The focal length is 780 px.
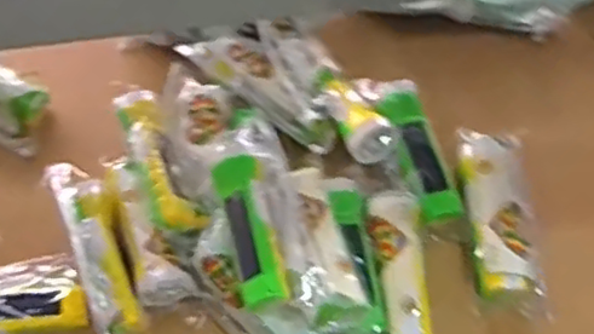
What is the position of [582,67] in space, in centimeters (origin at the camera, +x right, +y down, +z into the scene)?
(33.9, -11.8, 96.7)

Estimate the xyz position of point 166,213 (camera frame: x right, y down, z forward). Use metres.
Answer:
(-0.132, 0.047, 0.779)

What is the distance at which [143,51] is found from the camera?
955 mm

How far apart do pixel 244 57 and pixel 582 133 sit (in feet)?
1.31

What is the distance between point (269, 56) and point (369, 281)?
0.950 ft

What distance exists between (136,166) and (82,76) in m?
0.17

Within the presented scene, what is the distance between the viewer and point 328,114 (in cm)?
87.5

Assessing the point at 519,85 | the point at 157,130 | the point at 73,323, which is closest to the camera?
the point at 73,323

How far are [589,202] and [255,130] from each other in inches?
14.92

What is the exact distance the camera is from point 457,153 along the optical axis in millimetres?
865

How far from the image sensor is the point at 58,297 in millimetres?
756

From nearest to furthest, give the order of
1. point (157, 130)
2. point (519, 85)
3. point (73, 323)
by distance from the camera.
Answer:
point (73, 323) → point (157, 130) → point (519, 85)

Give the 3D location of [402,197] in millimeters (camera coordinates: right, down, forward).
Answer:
(108, 32, 819)

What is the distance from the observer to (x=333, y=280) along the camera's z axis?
0.73m

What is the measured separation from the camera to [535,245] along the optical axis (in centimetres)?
84.4

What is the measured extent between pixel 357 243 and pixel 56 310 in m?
0.32

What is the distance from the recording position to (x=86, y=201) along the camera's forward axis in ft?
2.57

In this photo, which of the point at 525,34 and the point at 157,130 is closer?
the point at 157,130

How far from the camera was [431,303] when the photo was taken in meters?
0.80

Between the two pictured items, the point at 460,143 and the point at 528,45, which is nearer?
the point at 460,143

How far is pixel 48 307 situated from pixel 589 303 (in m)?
0.55

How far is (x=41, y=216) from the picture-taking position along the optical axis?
3.066ft

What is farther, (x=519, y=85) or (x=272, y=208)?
(x=519, y=85)
